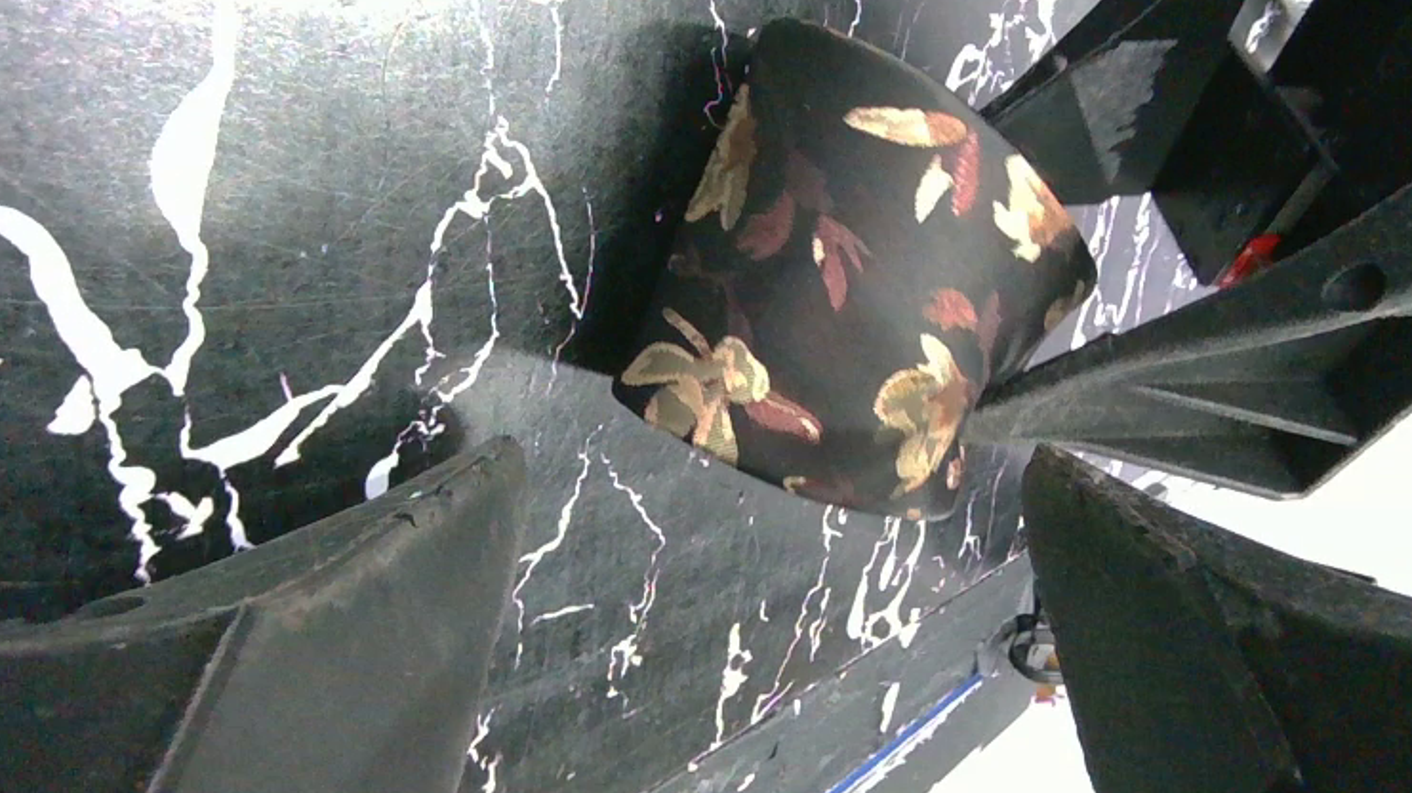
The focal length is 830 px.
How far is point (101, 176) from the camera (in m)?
0.103
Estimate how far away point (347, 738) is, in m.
0.088
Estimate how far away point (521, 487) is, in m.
0.148
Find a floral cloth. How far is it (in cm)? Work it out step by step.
Location: (881, 267)
Endpoints: (786, 487), (953, 96)
Span in the image = √((953 - 786)² + (487 - 96)²) = 425 px
Actual span ≈ 7.6 cm
Distance = focal length × actual span / span in the image = 830 × 7.6 / 425 = 14.8 cm
